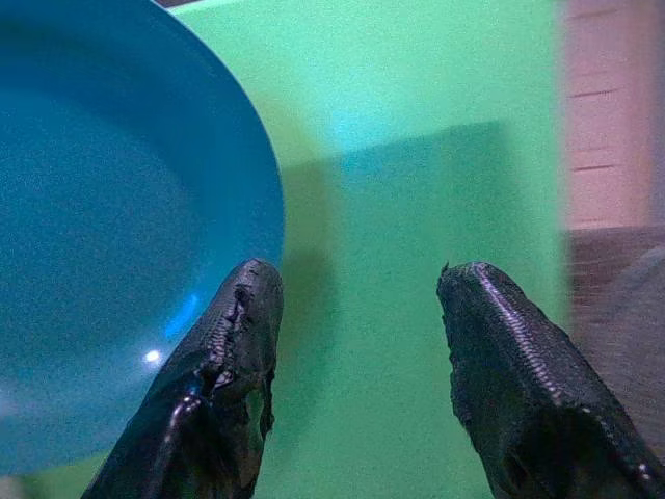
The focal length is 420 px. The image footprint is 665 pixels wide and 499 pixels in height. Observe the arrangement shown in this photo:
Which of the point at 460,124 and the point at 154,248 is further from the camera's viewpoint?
the point at 460,124

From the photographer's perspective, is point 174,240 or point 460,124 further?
point 460,124

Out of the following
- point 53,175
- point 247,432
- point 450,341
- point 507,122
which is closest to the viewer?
point 247,432

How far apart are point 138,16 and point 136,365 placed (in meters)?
0.165

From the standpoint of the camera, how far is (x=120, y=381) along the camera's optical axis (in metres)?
0.218

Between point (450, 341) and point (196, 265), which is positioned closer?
point (450, 341)

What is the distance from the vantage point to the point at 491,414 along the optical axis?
0.236ft

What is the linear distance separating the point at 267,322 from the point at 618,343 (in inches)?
11.91

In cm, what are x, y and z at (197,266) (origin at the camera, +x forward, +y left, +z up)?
(22.5, 7.2, -1.2)

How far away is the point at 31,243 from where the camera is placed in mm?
199

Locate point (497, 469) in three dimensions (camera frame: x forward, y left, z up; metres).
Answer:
(0.071, -0.028, -0.038)

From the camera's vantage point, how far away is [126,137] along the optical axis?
8.13 inches

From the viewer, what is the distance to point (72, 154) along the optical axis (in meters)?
0.200

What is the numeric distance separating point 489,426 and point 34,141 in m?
0.215

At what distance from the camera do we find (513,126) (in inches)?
10.91

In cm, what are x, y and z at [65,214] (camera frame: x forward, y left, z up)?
(20.2, 12.8, 1.4)

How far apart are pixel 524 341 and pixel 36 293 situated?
0.727ft

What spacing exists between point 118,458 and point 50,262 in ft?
0.604

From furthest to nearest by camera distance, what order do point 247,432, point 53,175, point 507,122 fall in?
point 507,122, point 53,175, point 247,432

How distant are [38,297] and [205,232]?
84 mm

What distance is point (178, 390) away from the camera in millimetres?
60

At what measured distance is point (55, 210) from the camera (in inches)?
7.88

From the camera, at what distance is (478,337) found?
0.078 m
